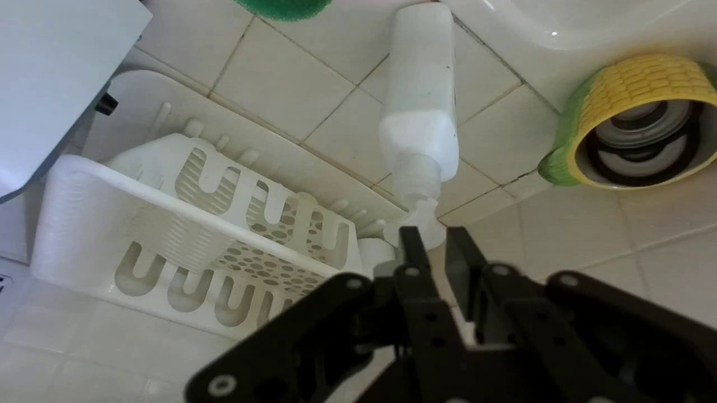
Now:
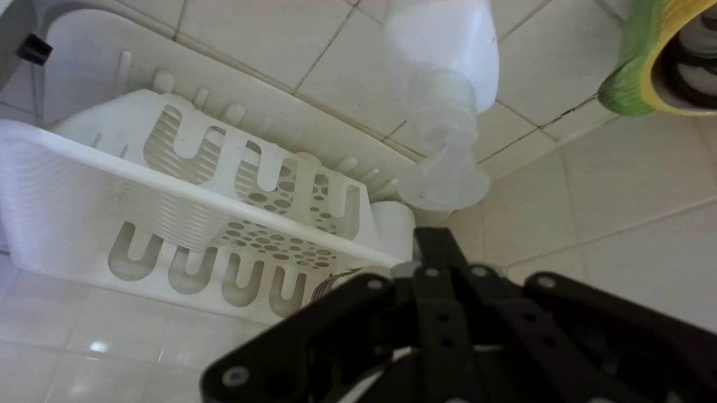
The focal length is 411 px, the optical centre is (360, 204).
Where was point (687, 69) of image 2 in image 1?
[605, 154]
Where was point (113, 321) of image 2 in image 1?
[113, 333]
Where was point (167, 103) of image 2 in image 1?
[195, 145]
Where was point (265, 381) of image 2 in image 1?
on the gripper
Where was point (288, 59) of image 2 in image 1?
[300, 118]
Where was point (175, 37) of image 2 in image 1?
[209, 95]
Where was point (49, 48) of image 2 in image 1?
[116, 102]
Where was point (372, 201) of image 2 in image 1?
[358, 237]
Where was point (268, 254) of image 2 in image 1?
[259, 279]
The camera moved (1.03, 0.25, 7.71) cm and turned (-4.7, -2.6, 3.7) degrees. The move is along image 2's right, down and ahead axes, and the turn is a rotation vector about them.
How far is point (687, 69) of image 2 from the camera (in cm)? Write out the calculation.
In image 1: (605, 154)
Lens distortion: small
With the camera's turn undone = (605, 154) rotated by (4.7, 2.6, -3.7) degrees = (630, 100)
Disparity in x = 630 - 687 = -57 px
Pixels from centre = 630 - 360 = 270 px
Depth = (focal length * move right - pixels from centre * move ahead) / disparity = (411 * 1.03 - 270 * 7.71) / (-57) = (423.33 - 2081.7) / (-57) = -1658.37 / (-57) = 29.1 cm
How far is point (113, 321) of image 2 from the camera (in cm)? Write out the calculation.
In image 1: (113, 333)
Lens distortion: small
With the camera's turn undone = (113, 333) rotated by (4.7, 2.6, -3.7) degrees = (150, 308)
Disparity in x = 150 - 113 = 37 px
Pixels from centre = 150 - 360 = -210 px
Depth = (focal length * move right - pixels from centre * move ahead) / disparity = (411 * 1.03 - (-210) * 7.71) / 37 = (423.33 - (-1619.1)) / 37 = 2042.43 / 37 = 55.2 cm
